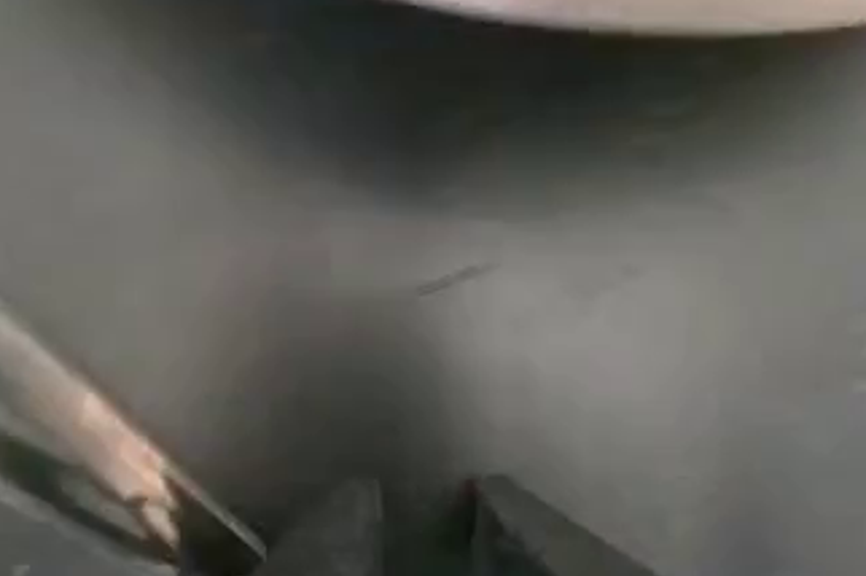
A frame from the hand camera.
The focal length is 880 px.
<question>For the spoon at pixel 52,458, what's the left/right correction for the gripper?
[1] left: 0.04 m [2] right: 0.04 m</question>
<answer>1</answer>
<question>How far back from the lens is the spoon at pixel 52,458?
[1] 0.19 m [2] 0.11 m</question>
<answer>2</answer>
